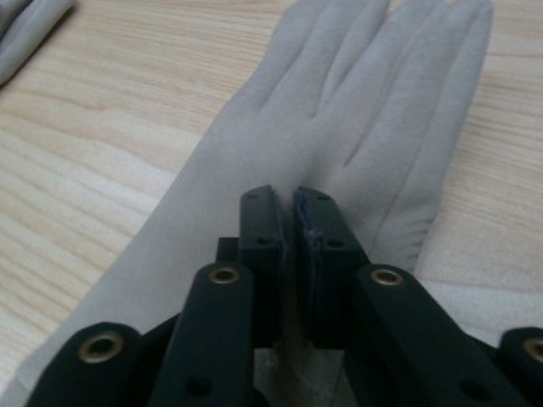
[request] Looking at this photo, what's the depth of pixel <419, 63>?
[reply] ~4.7 inches
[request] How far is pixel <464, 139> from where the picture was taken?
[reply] ~5.5 inches
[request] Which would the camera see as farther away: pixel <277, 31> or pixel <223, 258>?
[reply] pixel <277, 31>
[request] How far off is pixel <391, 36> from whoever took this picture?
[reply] ~5.3 inches
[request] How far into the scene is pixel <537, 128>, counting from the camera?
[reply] ~5.5 inches
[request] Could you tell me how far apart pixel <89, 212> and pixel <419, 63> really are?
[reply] ~4.8 inches
